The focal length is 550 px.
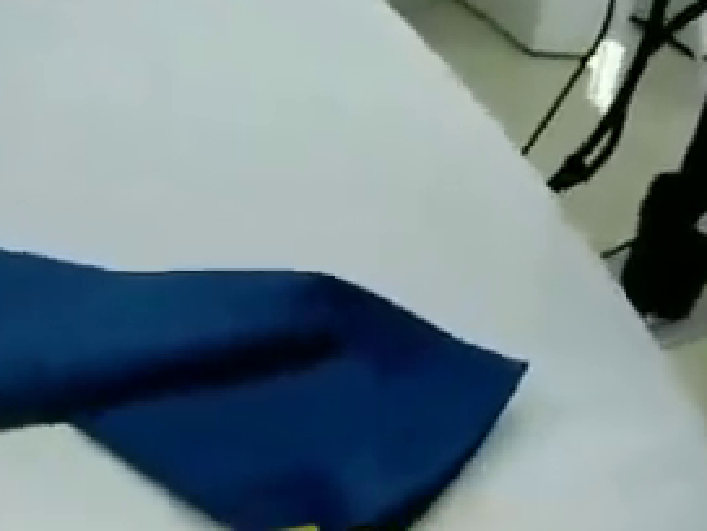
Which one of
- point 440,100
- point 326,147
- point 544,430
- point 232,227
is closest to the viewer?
point 544,430

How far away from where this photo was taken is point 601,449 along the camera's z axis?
6.00 inches

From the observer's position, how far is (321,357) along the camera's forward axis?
0.563 ft

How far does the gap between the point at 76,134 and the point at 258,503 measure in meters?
0.251

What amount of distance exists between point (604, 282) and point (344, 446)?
5.12 inches

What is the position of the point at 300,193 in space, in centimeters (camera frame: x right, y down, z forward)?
(-2.4, -3.2, 24.5)

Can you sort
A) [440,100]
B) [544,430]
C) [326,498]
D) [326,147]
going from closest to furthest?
[326,498] → [544,430] → [326,147] → [440,100]

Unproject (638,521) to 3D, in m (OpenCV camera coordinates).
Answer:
(0.084, 0.074, 0.133)

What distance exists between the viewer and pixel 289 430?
14.7 cm

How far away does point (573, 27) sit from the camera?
8.136 ft

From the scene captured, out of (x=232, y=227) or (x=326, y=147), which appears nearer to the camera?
(x=232, y=227)

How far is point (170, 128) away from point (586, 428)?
25.3 centimetres

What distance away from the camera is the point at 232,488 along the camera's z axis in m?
0.132

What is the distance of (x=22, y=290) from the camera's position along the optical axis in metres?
0.188

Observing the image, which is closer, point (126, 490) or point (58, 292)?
point (126, 490)

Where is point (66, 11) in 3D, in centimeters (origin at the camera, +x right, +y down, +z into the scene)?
(-31.3, -28.4, 50.3)

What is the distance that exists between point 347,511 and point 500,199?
16.8 cm

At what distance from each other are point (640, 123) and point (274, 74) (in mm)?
2339

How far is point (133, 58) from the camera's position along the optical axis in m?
0.377

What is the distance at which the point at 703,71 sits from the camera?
9.517 feet

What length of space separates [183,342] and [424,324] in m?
0.076

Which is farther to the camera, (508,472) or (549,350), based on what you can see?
(549,350)

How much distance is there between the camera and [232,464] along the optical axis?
13.8 centimetres
